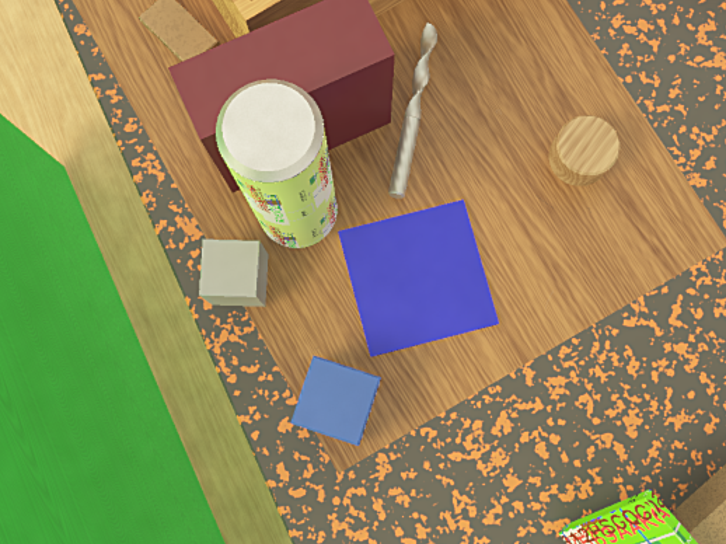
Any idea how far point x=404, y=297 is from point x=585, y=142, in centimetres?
15.4 cm.

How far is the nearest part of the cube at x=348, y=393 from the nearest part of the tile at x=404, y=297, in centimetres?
1.3 cm.

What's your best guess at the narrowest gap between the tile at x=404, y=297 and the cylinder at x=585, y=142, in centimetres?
6.4 cm.

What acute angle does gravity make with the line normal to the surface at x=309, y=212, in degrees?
90 degrees.

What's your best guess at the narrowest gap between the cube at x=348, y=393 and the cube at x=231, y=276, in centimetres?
5.1 cm.

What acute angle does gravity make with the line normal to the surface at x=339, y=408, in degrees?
0 degrees.

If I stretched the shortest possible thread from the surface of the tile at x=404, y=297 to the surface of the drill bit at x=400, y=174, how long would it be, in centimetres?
1.1 cm.

